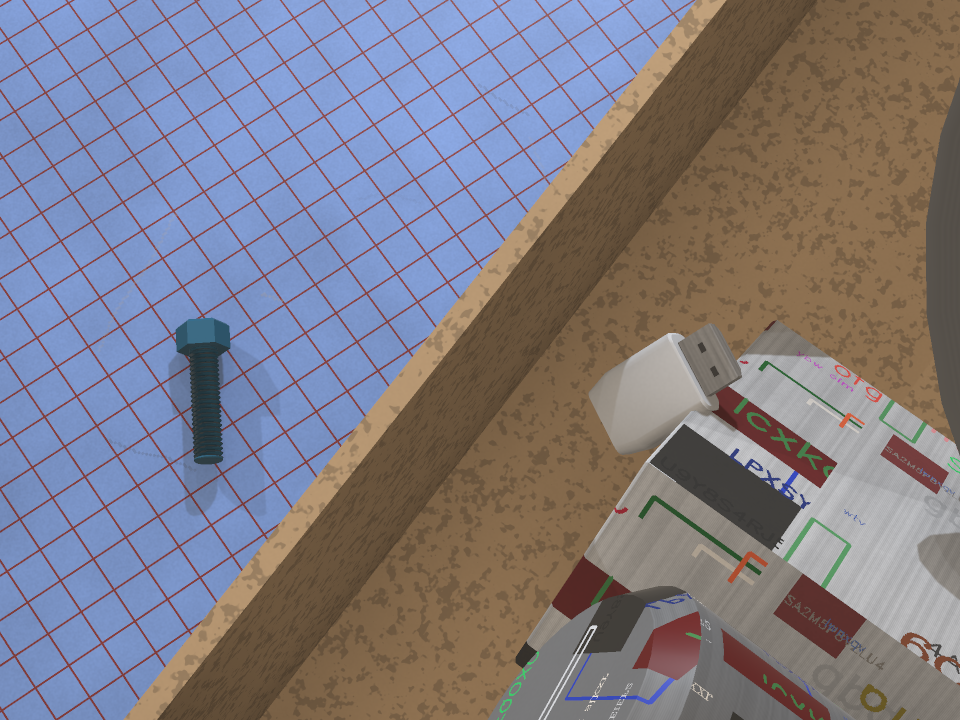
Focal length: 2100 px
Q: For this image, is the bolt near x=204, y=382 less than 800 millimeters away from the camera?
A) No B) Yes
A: B
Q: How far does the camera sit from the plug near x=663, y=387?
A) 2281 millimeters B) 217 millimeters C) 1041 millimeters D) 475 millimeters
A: D
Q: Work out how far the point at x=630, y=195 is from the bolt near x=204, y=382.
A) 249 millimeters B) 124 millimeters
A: B
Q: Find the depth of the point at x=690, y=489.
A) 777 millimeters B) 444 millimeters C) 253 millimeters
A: B
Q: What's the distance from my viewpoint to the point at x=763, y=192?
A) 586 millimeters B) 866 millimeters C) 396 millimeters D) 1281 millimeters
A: A
